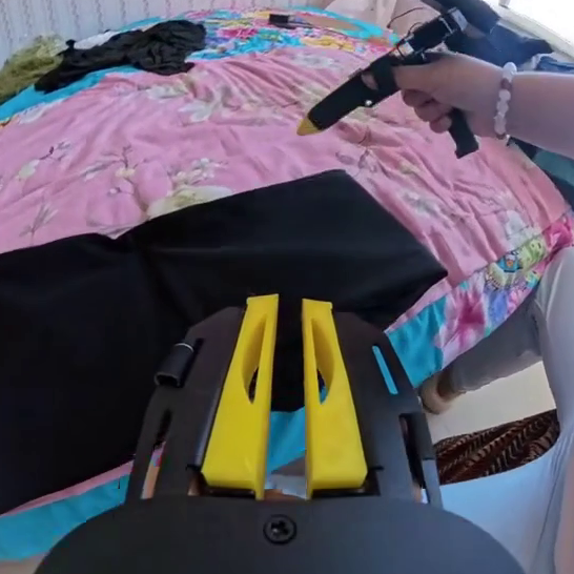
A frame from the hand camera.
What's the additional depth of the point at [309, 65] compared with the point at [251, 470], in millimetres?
Roughly 619 mm.
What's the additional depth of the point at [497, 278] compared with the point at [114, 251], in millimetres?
Roughly 115 mm.
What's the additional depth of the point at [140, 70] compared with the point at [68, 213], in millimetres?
Roughly 324 mm.
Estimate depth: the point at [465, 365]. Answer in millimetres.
It's roughly 739 mm from the lens.
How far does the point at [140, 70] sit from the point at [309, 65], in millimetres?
Just about 476 mm.
